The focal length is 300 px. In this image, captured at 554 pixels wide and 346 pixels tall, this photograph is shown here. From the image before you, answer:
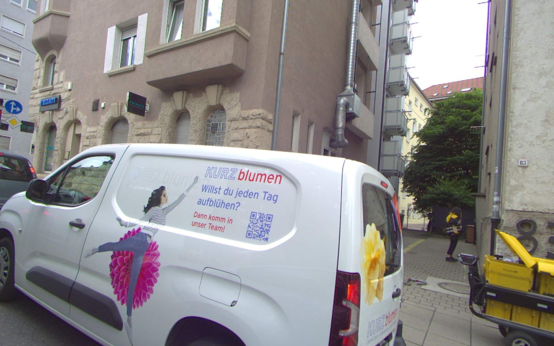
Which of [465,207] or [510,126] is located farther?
[465,207]

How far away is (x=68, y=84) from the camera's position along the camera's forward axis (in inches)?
540

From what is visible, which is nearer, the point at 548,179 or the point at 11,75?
the point at 548,179

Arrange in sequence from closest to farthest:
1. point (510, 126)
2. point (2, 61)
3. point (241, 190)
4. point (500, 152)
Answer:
point (241, 190) → point (510, 126) → point (500, 152) → point (2, 61)

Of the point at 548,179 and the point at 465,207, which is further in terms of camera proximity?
the point at 465,207

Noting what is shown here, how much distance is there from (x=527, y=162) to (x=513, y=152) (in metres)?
0.25

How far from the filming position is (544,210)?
4.55 meters

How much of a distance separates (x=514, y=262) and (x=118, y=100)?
12317mm

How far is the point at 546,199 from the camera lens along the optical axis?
15.0ft

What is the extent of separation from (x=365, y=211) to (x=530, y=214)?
4630 mm

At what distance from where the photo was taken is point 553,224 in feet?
14.4

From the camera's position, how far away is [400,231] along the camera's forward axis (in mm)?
2084

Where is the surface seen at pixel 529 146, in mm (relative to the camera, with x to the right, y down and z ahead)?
(3988, -398, 4749)

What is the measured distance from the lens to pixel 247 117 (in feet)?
25.8

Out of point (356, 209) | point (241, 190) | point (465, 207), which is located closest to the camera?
point (356, 209)

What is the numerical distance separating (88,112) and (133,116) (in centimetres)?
319

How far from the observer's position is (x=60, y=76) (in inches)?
559

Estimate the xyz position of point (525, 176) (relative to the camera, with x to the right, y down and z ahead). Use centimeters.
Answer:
(392, 6, 472)

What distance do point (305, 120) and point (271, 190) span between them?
8144mm

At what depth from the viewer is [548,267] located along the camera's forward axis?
3540 millimetres

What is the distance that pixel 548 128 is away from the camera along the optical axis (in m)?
4.65

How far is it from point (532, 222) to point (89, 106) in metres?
14.5

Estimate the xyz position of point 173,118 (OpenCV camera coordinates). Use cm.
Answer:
(-332, -166, 979)
